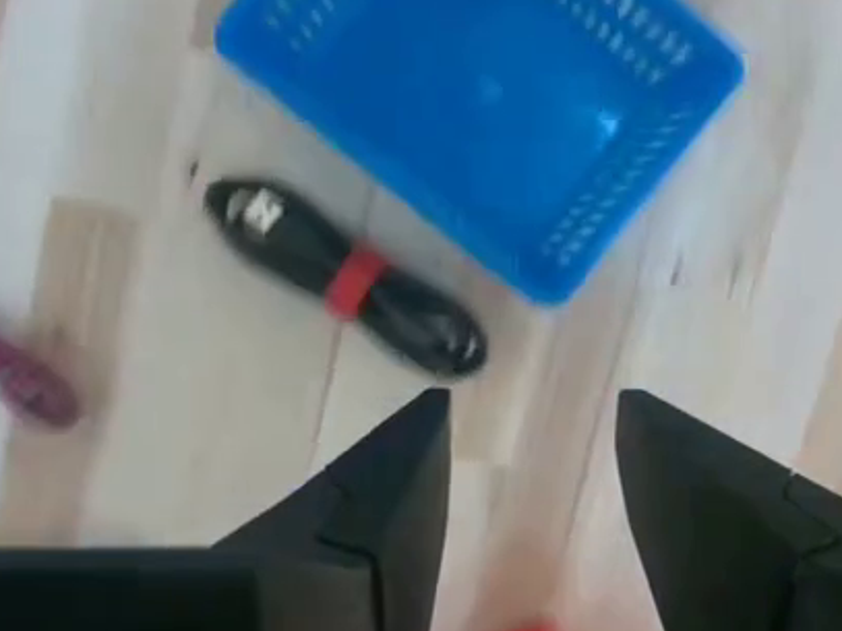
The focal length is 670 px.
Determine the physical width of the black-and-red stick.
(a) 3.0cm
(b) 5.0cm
(a)
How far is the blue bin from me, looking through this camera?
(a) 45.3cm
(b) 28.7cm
(b)
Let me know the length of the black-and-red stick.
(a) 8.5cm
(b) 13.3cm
(b)
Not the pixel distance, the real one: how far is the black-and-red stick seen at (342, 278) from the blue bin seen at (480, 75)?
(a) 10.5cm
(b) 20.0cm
(a)
